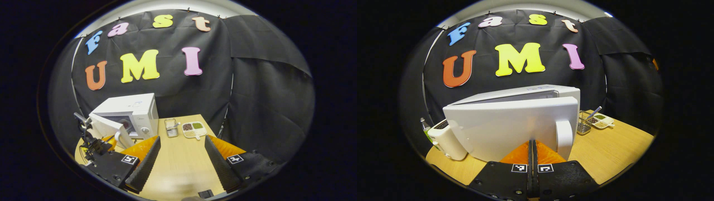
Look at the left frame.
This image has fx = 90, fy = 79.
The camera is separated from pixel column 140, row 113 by 0.39 m.
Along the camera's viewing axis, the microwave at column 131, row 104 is 0.48 m out.
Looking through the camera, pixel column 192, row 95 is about 0.86 m away.
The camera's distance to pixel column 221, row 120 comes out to 1.08 m.
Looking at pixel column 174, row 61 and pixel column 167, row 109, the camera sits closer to pixel column 174, row 61.
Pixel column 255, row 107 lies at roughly 0.60 m from the camera.
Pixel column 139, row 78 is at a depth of 0.72 m.
